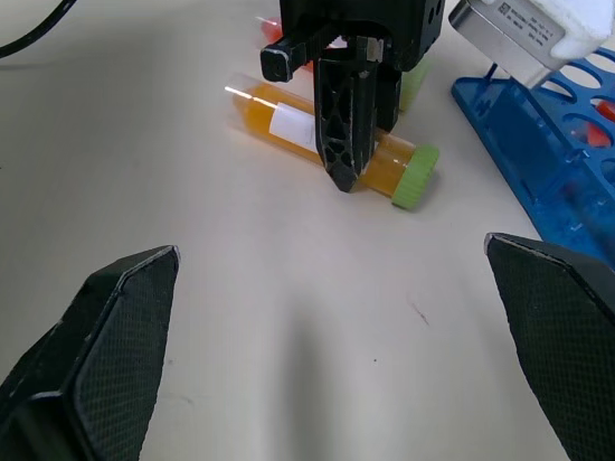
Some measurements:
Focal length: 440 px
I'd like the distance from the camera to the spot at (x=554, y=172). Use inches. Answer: 9.6 inches.
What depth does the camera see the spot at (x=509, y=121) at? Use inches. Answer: 10.7 inches.
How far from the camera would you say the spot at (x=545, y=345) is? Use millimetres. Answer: 80 millimetres.
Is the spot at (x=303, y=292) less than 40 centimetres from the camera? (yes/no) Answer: Yes.
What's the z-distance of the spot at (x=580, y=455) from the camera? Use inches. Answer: 2.8 inches.
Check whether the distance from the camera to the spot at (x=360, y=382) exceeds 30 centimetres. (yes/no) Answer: No.
